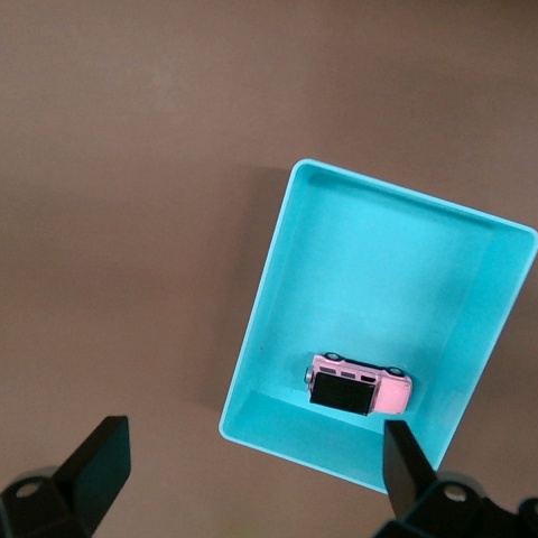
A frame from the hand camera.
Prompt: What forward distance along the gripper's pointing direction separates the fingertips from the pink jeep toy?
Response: 31.2 cm

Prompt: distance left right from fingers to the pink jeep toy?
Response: 7.7 cm to the right

